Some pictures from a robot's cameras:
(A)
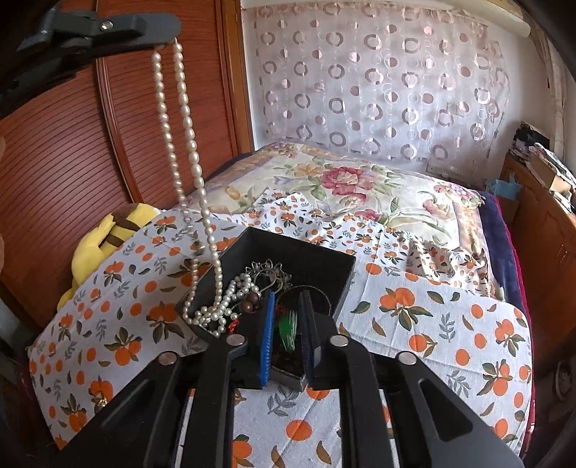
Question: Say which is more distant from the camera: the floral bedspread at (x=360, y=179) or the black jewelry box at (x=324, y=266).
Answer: The floral bedspread.

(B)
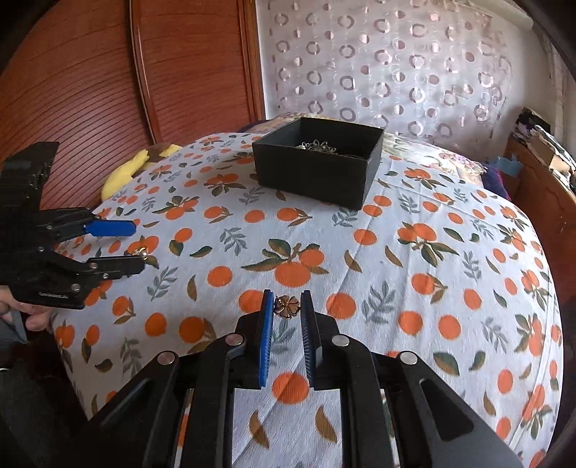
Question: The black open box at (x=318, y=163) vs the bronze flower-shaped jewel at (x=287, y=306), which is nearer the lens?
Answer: The bronze flower-shaped jewel.

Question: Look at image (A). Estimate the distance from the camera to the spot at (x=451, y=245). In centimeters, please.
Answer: ~64.1cm.

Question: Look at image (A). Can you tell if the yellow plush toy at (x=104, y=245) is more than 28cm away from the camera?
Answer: Yes.

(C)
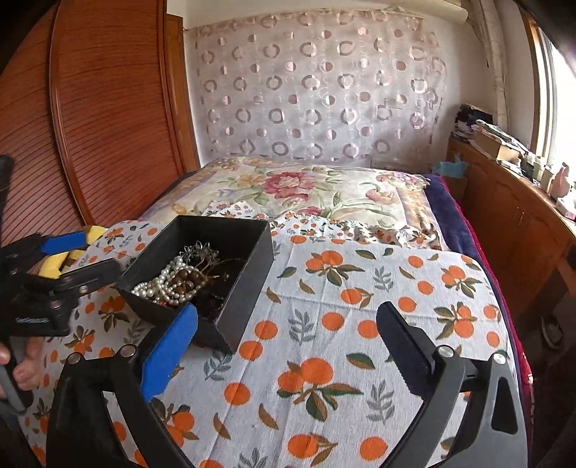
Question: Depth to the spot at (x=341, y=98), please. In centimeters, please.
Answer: ~155.2cm.

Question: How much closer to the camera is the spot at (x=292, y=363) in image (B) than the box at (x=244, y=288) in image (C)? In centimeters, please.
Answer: 6.3cm.

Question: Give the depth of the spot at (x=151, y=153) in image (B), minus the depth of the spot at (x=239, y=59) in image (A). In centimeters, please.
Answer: -101.5cm.

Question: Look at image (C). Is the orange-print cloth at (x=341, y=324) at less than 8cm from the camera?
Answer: No.

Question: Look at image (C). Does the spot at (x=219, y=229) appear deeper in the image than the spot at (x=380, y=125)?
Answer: No.

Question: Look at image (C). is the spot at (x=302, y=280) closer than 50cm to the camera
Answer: Yes.

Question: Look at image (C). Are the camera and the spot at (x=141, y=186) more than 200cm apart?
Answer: No.

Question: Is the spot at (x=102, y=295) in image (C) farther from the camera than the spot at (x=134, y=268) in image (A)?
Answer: No.

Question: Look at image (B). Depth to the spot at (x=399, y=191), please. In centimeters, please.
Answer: ~24.3cm.

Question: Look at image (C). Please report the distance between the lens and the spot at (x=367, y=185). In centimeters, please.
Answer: ~102.6cm.

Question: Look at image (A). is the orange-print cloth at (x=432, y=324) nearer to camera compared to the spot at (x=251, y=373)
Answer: No.

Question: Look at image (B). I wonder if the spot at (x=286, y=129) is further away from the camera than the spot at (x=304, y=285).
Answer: Yes.

